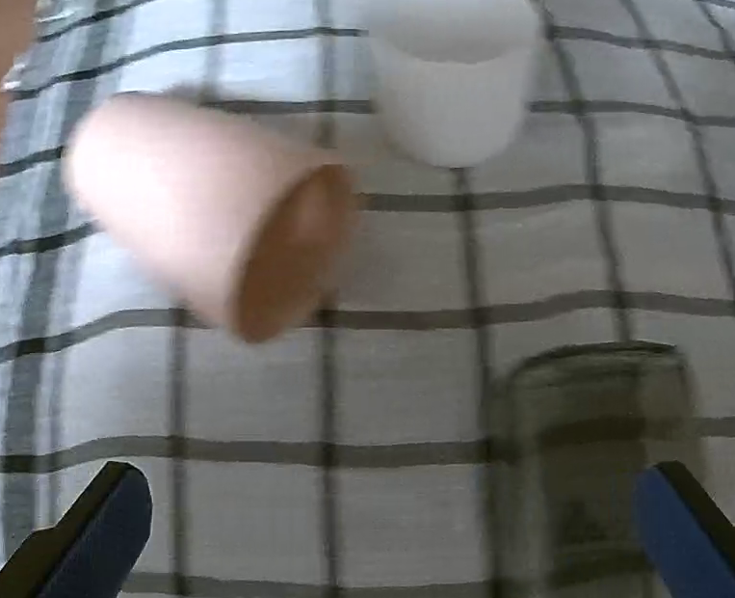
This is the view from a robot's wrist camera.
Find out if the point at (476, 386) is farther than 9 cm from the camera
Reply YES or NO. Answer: YES.
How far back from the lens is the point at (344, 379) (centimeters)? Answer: 22.3 cm.
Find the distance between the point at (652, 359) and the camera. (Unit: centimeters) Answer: 21.6 cm, roughly.
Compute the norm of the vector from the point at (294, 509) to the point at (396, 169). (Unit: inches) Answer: Approximately 5.8 in.
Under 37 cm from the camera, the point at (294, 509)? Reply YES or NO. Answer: YES.
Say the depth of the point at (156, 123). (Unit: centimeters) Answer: Depth: 19.9 cm.
